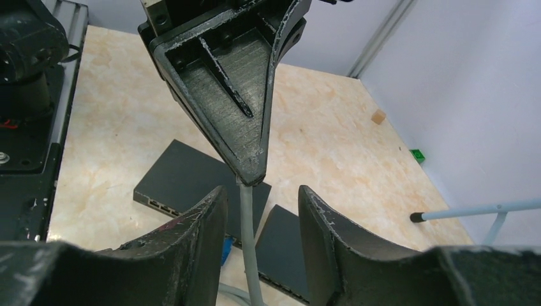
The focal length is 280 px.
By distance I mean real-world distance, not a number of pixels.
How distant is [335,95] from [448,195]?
0.361m

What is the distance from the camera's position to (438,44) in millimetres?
663

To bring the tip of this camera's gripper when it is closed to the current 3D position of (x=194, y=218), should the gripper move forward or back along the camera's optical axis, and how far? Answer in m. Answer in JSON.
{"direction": "back", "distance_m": 0.051}

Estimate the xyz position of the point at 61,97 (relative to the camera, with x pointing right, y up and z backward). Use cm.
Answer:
(-30.3, 8.4, -39.5)

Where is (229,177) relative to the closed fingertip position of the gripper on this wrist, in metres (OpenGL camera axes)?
(-0.054, -0.012, -0.242)

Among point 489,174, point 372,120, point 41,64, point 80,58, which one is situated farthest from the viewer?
point 372,120

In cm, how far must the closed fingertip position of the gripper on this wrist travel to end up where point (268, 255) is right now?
21.7

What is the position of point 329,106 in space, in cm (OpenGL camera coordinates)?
(14.4, 11.9, -67.5)

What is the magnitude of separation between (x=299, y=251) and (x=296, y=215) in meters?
0.074

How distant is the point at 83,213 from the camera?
311mm

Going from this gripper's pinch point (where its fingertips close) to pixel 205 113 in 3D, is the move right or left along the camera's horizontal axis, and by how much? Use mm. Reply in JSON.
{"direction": "left", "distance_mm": 30}

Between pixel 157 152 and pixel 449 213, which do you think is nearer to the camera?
pixel 157 152

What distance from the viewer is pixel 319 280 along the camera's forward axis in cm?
8.5

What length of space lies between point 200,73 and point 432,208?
59.4 centimetres

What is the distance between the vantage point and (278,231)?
36.7 centimetres

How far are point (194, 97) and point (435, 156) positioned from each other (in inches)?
27.07

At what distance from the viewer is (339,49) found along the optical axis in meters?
0.808

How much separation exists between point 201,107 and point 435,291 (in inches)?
5.15

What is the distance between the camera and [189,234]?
0.083m

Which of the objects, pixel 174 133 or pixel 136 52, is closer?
pixel 174 133

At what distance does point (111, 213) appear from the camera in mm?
323

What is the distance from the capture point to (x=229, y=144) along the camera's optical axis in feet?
0.467

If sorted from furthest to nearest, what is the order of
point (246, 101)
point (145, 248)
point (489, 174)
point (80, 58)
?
point (489, 174) > point (80, 58) > point (246, 101) > point (145, 248)

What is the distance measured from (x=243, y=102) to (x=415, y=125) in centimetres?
69.2

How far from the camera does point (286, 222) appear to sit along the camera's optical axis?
38.1 centimetres

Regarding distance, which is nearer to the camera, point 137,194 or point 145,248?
point 145,248

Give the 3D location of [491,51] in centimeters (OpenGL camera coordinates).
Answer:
(46.1, 21.6, -56.9)
